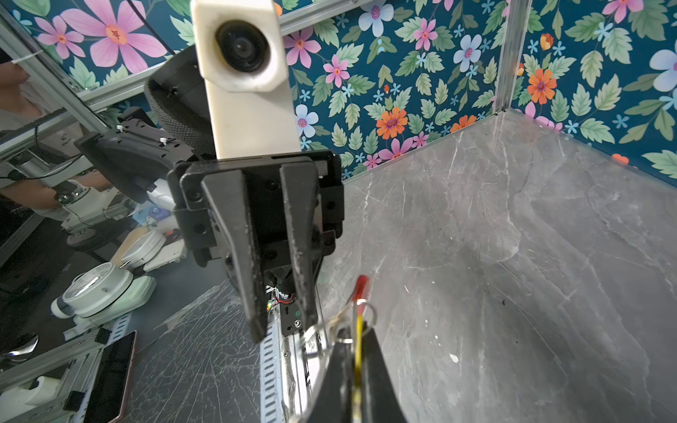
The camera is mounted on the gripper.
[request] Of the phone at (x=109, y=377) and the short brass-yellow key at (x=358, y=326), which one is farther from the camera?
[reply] phone
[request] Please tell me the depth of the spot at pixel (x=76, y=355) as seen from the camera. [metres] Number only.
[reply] 0.534
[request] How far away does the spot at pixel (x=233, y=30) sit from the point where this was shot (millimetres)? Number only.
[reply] 102
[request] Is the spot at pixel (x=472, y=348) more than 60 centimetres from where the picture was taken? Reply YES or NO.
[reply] NO
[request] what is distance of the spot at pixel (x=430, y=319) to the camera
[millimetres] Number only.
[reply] 411
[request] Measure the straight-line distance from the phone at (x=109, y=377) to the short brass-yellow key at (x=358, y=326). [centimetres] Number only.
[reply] 68.8
